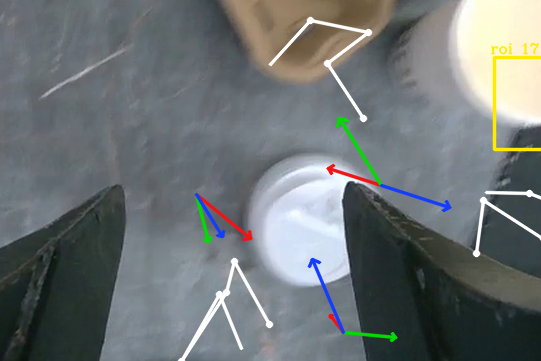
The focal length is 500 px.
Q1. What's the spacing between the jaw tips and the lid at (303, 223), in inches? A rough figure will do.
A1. Around 8 inches to the lid at (303, 223).

